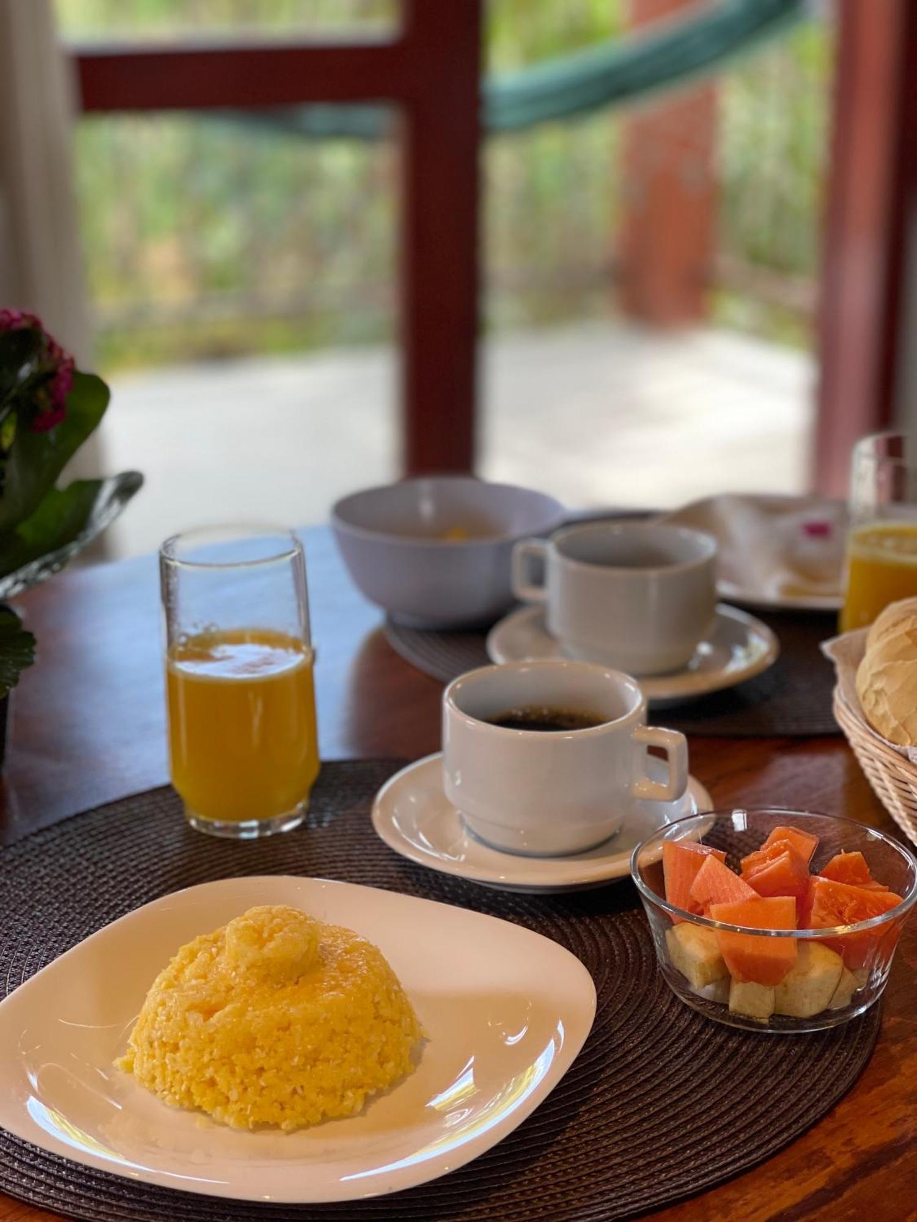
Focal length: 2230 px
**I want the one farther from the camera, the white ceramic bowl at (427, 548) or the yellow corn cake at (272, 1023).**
white ceramic bowl

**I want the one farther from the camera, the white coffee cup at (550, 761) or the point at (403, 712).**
point at (403, 712)

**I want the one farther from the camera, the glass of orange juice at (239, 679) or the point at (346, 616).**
point at (346, 616)

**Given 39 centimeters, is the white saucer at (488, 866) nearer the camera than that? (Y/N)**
N

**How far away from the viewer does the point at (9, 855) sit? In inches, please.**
39.7

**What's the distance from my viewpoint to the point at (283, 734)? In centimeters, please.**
102.2

